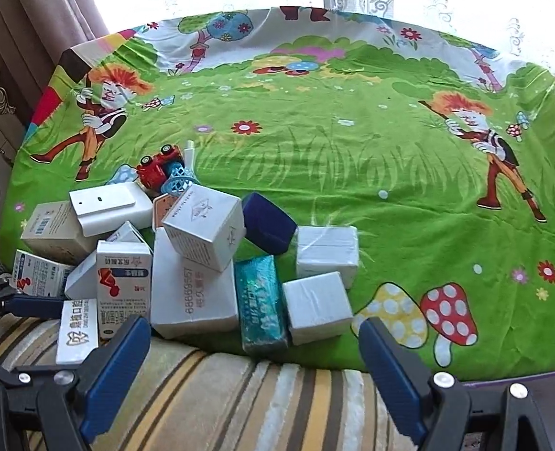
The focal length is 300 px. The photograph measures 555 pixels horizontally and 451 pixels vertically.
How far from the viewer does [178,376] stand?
15.7cm

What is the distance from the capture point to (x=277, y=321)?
19.4cm

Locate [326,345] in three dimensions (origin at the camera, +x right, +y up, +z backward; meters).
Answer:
(0.038, -0.090, -0.207)

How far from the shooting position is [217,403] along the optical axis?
14.0 cm

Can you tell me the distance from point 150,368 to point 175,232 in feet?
0.30

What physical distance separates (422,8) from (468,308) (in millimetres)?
631

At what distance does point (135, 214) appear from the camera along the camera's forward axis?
25.8 cm

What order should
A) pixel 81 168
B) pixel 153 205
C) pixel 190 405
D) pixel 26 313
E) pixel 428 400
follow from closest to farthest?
pixel 428 400 < pixel 190 405 < pixel 26 313 < pixel 153 205 < pixel 81 168

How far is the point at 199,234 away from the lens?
0.18 meters

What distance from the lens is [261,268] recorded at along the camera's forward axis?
0.22 meters

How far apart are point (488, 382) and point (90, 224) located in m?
0.36

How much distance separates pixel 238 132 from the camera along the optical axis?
14.11 inches

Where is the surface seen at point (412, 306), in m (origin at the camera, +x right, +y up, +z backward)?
(0.112, -0.065, -0.217)

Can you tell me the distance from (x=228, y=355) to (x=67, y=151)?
0.39m

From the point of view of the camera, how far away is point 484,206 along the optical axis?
0.27 metres

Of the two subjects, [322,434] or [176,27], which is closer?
[322,434]

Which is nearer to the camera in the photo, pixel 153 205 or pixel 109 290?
pixel 109 290

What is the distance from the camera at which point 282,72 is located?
17.80 inches

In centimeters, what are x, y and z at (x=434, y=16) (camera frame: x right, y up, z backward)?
(36.3, 47.0, -46.5)

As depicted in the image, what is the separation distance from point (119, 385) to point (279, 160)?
0.28 m

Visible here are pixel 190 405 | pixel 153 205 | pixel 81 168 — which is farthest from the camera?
pixel 81 168

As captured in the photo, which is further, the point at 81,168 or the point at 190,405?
the point at 81,168

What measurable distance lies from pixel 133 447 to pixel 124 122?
45.6 cm
